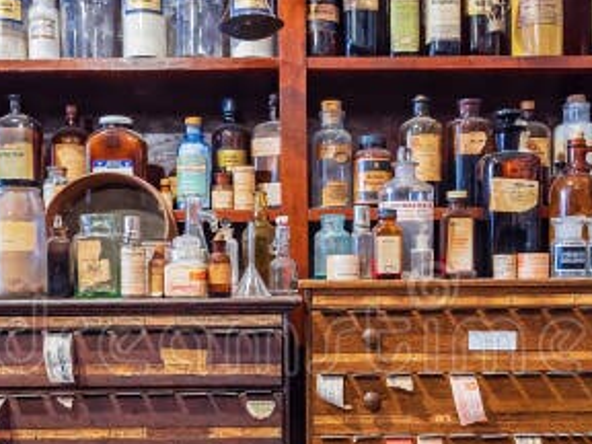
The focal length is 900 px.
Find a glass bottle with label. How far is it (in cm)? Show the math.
Position in the image: (512, 198)
Edge pixels: (508, 107), (514, 276)
Apparent size = sqrt((514 - 508)^2 + (276 - 107)^2) = 169 px
Real size ≈ 20.9 cm
Distance = focal length * real size / apparent size = 900 * 20.9 / 169 = 111.3 cm
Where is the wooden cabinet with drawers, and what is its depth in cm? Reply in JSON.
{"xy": [87, 418], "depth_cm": 100.7}
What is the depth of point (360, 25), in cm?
119.7
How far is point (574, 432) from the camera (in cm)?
103.5
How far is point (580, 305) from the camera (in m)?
1.02
